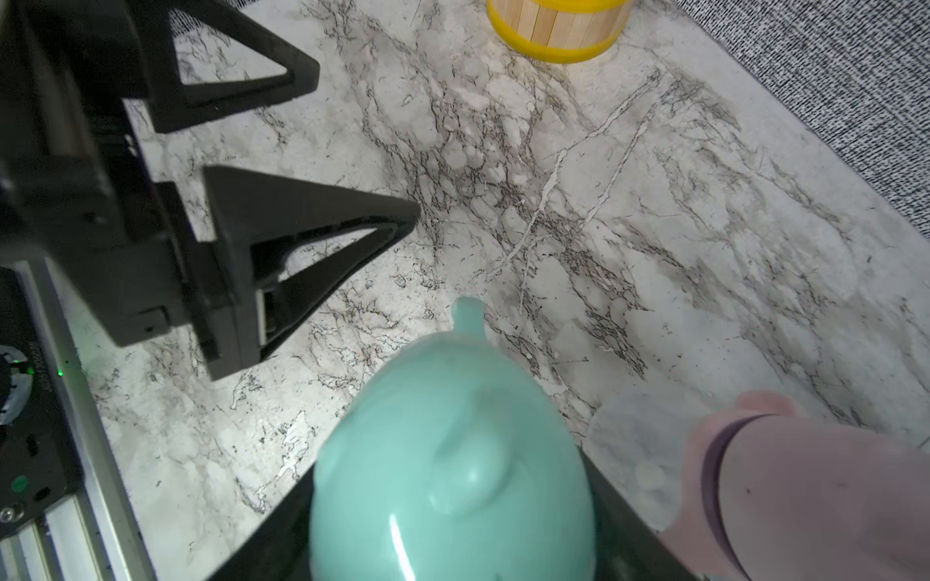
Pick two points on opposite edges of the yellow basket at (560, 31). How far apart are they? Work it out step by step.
Real size ≈ 13.5 cm
Edge pixels: (497, 31), (621, 31)
Apparent size = 621 − 497 = 124 px
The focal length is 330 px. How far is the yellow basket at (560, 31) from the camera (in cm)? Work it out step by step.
Distance from the camera = focal length × real size ÷ apparent size = 330 × 13.5 ÷ 124 = 35.9 cm
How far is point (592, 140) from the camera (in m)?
0.344
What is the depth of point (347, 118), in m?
0.340
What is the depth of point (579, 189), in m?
0.327
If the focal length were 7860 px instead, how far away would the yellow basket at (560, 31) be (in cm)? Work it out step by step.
Distance from the camera = focal length × real size ÷ apparent size = 7860 × 13.5 ÷ 124 = 855.7 cm
